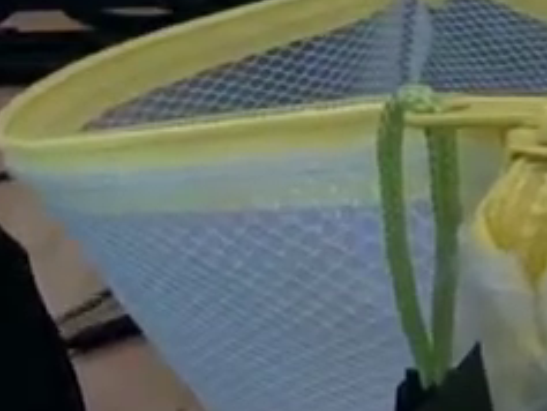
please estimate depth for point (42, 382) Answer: It's roughly 280 mm from the lens.
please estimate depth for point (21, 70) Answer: It's roughly 706 mm from the lens.
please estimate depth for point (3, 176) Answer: It's roughly 567 mm from the lens.
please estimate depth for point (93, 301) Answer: It's roughly 439 mm from the lens.
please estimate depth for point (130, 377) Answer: It's roughly 385 mm from the lens.
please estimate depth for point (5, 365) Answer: It's roughly 273 mm from the lens.
